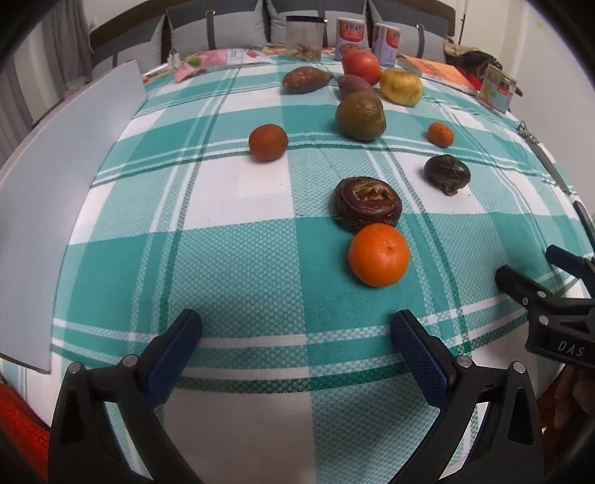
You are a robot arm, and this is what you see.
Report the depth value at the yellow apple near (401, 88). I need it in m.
Roughly 0.23 metres from the viewpoint.

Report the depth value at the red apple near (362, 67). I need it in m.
Roughly 0.25 metres from the viewpoint.

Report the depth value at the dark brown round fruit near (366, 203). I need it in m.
Roughly 0.13 metres from the viewpoint.

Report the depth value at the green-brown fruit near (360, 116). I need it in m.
Roughly 0.17 metres from the viewpoint.

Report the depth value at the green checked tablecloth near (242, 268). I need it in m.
Roughly 0.13 metres from the viewpoint.

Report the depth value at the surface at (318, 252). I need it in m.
Roughly 0.13 metres from the viewpoint.

